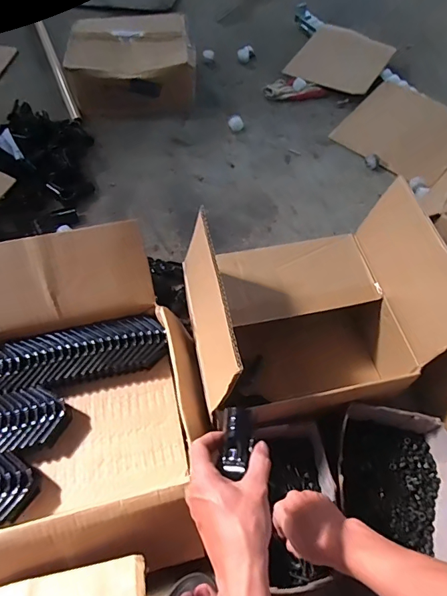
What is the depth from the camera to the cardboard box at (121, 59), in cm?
116.6
